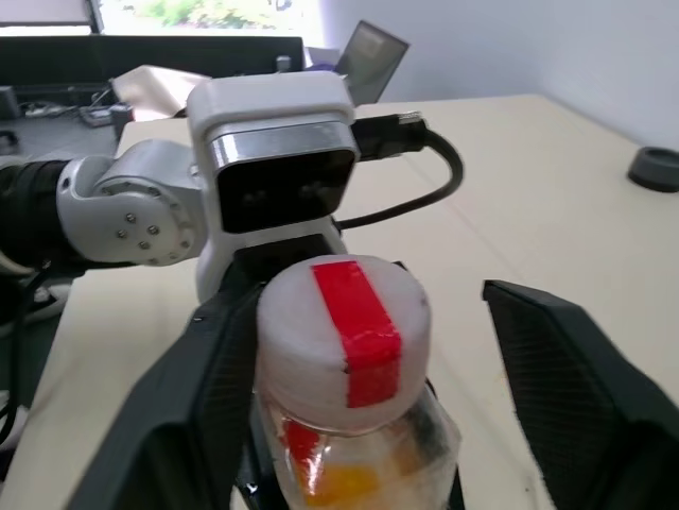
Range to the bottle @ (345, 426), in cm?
~9.0 centimeters
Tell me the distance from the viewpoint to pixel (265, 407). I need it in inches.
~4.0 inches
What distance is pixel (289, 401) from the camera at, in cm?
~9.1 centimeters
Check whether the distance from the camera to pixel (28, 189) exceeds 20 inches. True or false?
False
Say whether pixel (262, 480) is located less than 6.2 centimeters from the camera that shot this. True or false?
False
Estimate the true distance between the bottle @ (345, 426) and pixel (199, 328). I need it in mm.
~38 millimeters
